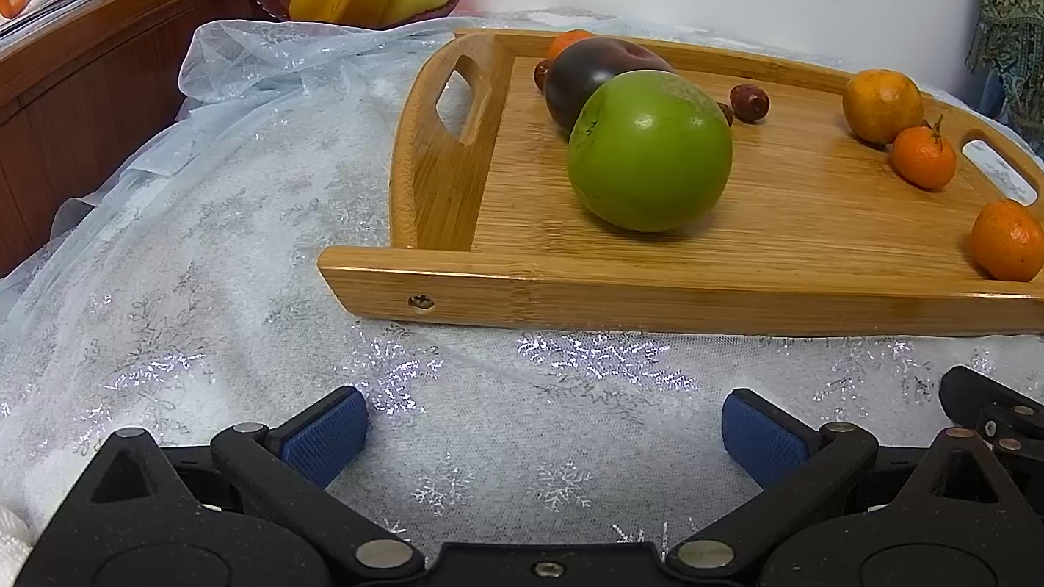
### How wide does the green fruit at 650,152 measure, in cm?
Approximately 5.7 cm.

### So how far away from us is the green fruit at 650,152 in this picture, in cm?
The green fruit at 650,152 sits about 17.2 cm away.

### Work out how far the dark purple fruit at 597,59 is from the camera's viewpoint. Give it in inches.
It's roughly 9.2 in from the lens.

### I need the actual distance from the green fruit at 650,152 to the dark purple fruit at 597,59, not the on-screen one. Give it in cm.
I get 8.2 cm.

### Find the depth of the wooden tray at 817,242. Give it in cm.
Close to 21.1 cm.

